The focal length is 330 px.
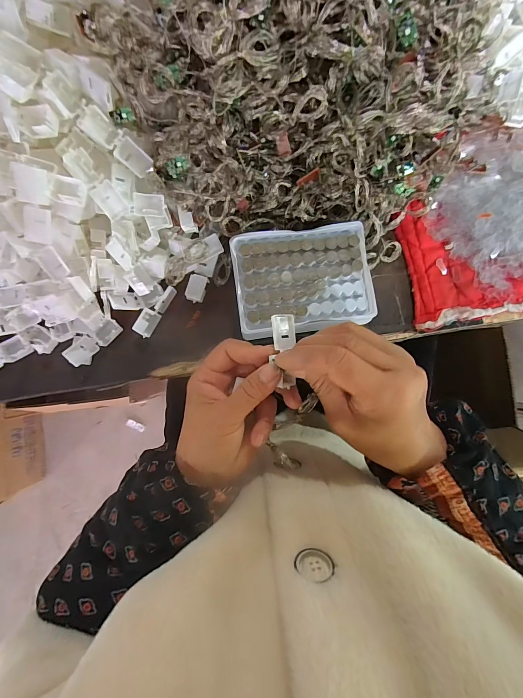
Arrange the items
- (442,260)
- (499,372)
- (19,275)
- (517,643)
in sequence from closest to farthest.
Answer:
(517,643)
(19,275)
(442,260)
(499,372)

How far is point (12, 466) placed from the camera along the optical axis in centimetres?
85.4

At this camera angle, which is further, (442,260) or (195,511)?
(442,260)

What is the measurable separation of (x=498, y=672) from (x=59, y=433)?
111.7cm

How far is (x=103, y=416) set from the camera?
1.013 meters

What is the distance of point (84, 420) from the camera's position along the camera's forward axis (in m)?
1.000

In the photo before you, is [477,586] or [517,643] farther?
[477,586]

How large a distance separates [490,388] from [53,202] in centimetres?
95.0

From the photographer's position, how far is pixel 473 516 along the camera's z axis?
0.235 meters

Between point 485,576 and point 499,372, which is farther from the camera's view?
point 499,372

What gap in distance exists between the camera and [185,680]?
0.520 ft

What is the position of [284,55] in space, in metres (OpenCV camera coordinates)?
(0.016, -0.210, 0.233)

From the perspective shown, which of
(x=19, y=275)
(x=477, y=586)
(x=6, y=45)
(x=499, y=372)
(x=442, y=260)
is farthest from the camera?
(x=499, y=372)

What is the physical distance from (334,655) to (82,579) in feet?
0.660

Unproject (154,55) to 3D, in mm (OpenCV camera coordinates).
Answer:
(-84, -229, 254)

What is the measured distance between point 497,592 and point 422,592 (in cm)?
5.3

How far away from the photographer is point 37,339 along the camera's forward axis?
12.54 inches

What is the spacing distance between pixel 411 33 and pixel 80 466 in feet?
3.916

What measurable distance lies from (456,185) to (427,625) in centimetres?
38.2

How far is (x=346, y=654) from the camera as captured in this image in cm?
15.1

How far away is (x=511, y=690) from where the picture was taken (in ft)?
0.458

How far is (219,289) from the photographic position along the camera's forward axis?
336 millimetres

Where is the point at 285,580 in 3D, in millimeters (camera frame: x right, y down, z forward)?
(14, 140, 198)
